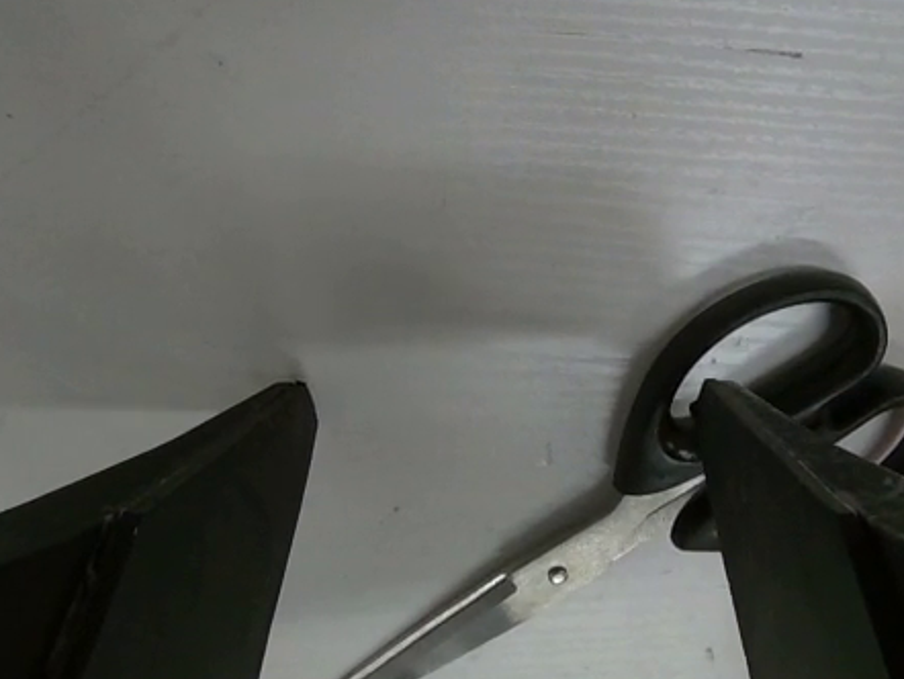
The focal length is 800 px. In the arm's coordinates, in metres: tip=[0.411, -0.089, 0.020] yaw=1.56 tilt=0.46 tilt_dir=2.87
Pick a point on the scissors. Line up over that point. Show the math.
Scissors: pixel (835, 387)
Going straight down, the gripper lands at: (500, 383)
Error right in the picture ≈ 0.065 m
Error up in the picture ≈ -0.002 m
Picture right, in the arm's axes = (cos(yaw), sin(yaw)) = (cos(1.56), sin(1.56)) = (0.011, 1.000)
Picture up, in the arm's axes = (-sin(yaw), cos(yaw)) = (-1.000, 0.011)
Move = error right × picture right + error up × picture up = 0.065 × (0.011, 1.000) + (-0.002) × (-1.000, 0.011) = (0.003, 0.065) m
New position = tip + move = (0.411, -0.089) + (0.003, 0.065) = (0.414, -0.024) m
Length of the move = √(0.003² + 0.065²) = 0.065 m
Lined up to begin with (within 0.02 m)? 0.065 ≥ 0.02, so no
